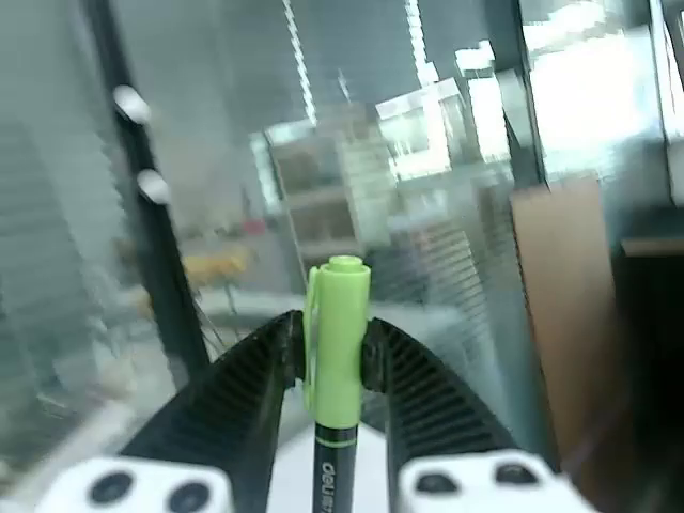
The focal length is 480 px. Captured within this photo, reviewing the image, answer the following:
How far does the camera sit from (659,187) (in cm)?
135.5

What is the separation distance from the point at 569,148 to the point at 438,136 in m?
0.394

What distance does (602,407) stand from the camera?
45.52 inches

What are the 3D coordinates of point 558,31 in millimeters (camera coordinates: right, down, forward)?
(462, -506, 1086)

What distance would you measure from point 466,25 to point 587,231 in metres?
0.529

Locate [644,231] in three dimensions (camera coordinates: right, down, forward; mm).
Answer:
(791, -69, 1310)

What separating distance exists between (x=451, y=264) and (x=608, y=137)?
622mm

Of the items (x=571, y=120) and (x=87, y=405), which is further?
(x=571, y=120)

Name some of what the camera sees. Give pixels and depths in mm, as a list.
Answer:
- lime-green plastic pen [337,299]: 130 mm

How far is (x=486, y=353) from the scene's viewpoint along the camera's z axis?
0.940m

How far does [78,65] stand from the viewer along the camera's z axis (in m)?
0.548

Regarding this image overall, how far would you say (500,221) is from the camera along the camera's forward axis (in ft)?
3.149

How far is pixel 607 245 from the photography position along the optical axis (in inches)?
45.71

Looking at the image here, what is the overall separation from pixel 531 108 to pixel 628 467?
3.086 feet

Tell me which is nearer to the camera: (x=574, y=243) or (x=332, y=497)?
(x=332, y=497)

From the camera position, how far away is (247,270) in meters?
0.669

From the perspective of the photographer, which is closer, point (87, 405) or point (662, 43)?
point (87, 405)

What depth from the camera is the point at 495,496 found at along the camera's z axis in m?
0.071
